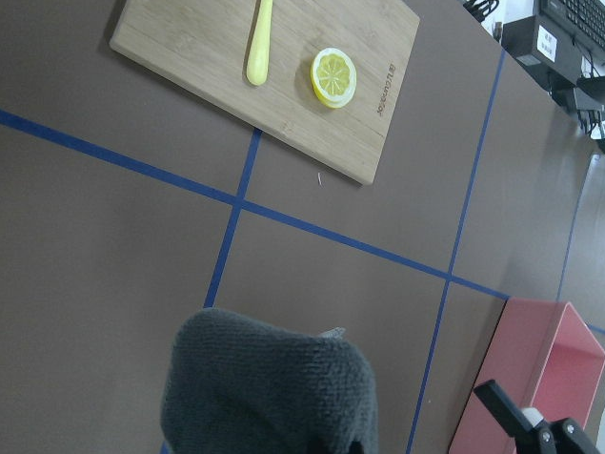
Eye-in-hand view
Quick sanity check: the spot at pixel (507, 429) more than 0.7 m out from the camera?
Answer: no
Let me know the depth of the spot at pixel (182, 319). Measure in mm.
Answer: 436 mm
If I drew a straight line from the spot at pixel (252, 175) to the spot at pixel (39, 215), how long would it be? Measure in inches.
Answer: 7.9 in
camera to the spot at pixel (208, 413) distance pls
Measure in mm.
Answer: 162 mm
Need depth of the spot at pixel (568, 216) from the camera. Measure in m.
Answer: 0.930 m
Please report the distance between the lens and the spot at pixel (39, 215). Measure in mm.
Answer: 357 mm
